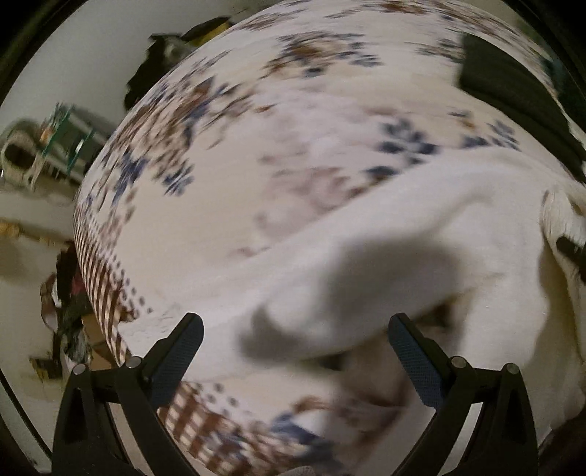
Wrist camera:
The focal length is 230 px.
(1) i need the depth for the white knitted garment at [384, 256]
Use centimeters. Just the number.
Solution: 16.4
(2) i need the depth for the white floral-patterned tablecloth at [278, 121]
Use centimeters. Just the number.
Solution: 22.8
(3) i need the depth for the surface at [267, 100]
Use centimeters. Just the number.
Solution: 24.4
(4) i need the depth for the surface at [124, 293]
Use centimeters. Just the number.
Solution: 21.8
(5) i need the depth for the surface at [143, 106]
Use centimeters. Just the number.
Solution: 35.8
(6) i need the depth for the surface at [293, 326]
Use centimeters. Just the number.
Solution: 16.1
